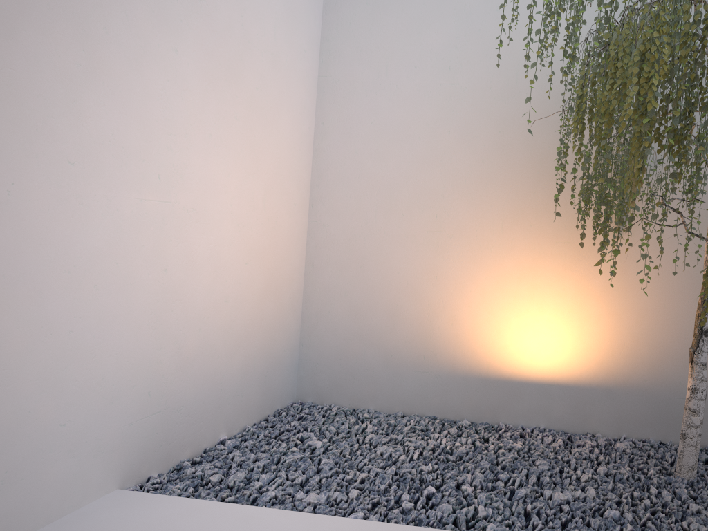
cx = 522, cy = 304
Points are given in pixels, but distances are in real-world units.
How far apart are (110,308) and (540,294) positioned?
2.15 meters

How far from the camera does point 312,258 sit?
3.64 metres

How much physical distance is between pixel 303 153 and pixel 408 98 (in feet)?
2.31

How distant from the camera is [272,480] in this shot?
2.54 m

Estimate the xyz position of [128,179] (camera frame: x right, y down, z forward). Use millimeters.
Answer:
(-1445, -463, 2147)

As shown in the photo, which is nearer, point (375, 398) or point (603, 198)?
point (603, 198)

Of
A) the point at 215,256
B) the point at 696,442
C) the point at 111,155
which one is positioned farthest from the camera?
the point at 696,442

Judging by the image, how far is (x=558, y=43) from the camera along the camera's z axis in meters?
3.40

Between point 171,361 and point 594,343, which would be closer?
point 171,361

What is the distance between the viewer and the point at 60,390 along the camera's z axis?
195 centimetres

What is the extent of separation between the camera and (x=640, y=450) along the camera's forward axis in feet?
11.1

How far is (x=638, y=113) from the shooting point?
2008mm

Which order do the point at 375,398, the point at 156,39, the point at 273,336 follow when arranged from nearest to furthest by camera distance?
the point at 156,39 < the point at 273,336 < the point at 375,398

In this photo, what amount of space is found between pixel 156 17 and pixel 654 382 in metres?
3.02

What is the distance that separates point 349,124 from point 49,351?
213 centimetres

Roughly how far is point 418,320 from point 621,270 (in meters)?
1.27

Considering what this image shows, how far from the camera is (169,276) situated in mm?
2421

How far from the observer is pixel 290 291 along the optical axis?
350 centimetres

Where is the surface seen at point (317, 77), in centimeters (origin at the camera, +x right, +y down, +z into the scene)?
(-125, -138, 354)

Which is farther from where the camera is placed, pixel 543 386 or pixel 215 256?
pixel 543 386

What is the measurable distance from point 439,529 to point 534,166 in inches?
84.5

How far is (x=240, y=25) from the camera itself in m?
2.72

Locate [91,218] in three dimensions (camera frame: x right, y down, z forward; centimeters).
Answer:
(-147, -30, 200)
